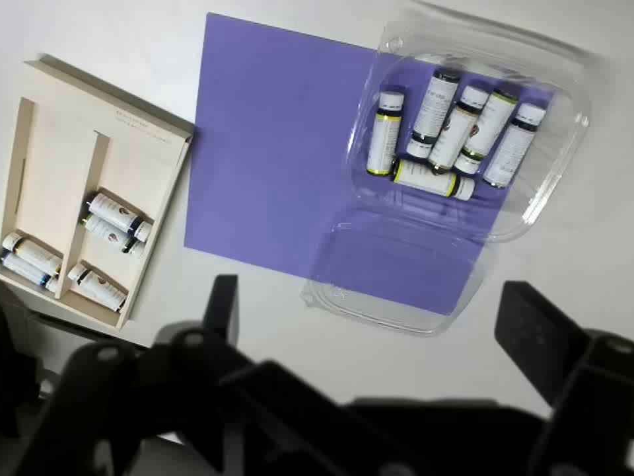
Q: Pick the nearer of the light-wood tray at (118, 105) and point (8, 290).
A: Should be the light-wood tray at (118, 105).
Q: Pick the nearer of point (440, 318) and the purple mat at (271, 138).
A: Should be the purple mat at (271, 138).
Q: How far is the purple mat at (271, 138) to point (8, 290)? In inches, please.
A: 17.2 inches or so.
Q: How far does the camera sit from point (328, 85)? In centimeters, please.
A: Close to 47.5 centimeters.
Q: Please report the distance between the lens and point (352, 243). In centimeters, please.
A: Depth: 55.0 centimeters.
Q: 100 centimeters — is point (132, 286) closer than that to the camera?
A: Yes.
